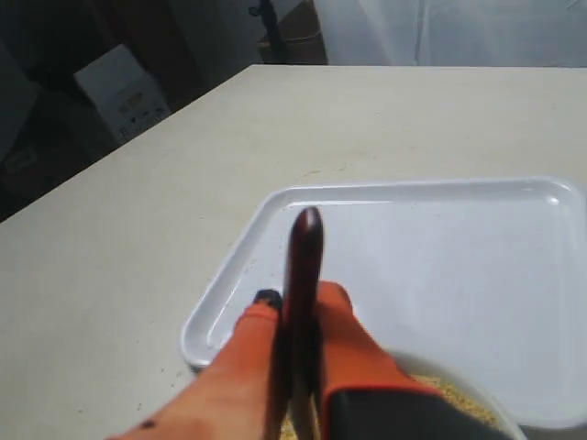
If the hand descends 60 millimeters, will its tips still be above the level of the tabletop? Yes
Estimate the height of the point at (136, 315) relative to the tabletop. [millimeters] Roughly 0 millimeters
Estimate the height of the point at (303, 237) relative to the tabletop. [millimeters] Roughly 185 millimeters
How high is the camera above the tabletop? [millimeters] Roughly 237 millimeters
